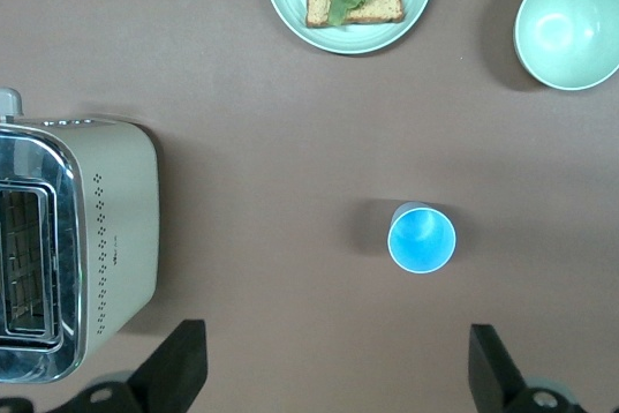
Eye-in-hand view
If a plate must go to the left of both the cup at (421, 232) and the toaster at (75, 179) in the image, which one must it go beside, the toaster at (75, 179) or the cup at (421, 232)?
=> The toaster
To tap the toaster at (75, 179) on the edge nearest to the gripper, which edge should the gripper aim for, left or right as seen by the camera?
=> Right
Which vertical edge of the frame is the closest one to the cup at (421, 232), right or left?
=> Right
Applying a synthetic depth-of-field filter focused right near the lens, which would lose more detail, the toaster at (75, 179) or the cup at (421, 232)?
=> The cup
